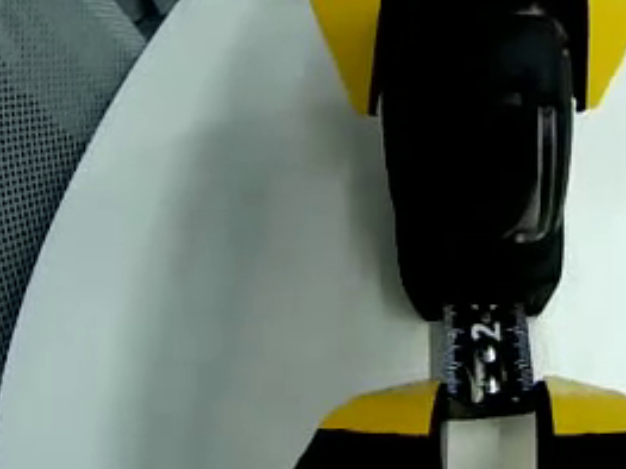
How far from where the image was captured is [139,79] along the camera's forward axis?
26.0 cm

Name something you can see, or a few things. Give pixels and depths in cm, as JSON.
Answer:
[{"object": "blade", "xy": [486, 346], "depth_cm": 12.5}, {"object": "case", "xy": [472, 122], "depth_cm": 9.8}]

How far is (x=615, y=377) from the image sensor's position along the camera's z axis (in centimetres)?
12.3

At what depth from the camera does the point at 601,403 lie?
0.085m

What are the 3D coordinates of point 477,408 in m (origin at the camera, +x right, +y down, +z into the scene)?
(0.039, 0.046, 0.120)

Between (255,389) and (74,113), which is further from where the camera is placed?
(74,113)

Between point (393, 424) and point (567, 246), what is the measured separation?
0.095 m

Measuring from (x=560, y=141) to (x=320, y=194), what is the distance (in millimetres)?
103

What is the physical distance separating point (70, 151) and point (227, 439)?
184 mm

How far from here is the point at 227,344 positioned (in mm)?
163

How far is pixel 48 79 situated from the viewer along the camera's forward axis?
0.245 meters

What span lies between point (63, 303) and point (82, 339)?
21 mm

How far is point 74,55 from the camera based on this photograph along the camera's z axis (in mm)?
256

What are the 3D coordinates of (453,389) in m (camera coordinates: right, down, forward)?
(0.033, 0.040, 0.123)

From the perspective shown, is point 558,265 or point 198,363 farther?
point 198,363

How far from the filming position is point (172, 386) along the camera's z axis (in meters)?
0.159

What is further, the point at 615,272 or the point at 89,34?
the point at 89,34

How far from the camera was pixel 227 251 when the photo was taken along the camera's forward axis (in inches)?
7.19
